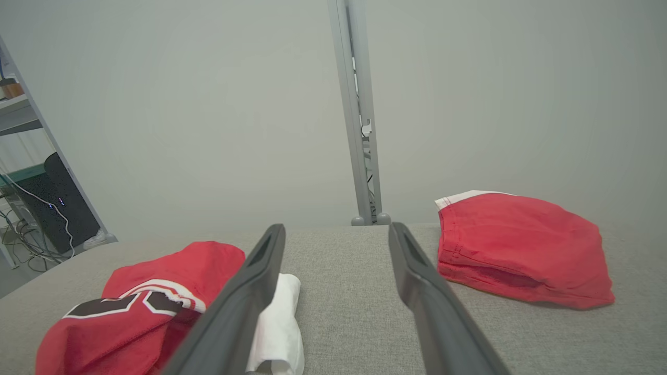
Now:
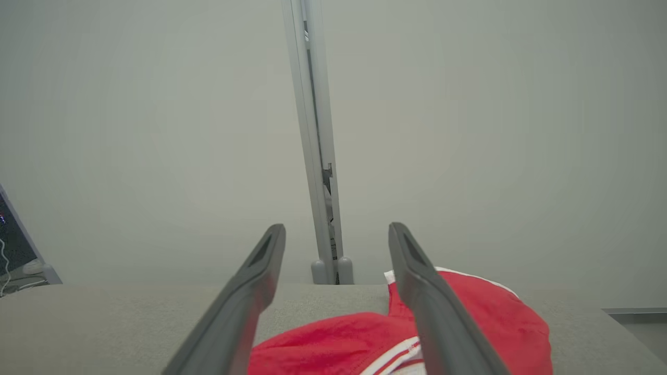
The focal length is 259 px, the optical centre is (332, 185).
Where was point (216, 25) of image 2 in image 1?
out of view
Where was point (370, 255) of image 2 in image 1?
[408, 211]
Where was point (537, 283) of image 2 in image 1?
hidden
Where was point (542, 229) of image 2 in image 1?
[581, 178]
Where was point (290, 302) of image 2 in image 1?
[346, 234]
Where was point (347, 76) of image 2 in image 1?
[384, 34]
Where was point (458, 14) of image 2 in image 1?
out of view
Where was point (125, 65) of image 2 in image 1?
[176, 40]
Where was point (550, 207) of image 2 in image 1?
[588, 154]
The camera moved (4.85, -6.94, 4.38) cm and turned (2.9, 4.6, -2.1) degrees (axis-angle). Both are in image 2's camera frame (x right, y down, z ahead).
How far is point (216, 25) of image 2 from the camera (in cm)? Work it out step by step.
Same point in image 1: out of view, so can't triangulate
Depth by eye ≈ 52.9 cm
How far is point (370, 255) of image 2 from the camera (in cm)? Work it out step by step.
Same point in image 1: (408, 211)
Lens distortion: small
Without the rotation = (408, 211) rotated by (-2.9, -4.6, 2.1) degrees = (385, 226)
Disparity in y = 226 − 255 = -29 px
Pixels from centre = 226 − 185 = 41 px
Depth = (focal length × move down − pixels from centre × move ahead) ÷ disparity = (259 × (-6.94) − 41 × 4.38) ÷ (-29) = (-1797.46 − 179.58) ÷ (-29) = -1977.04 ÷ (-29) = 68.2 cm
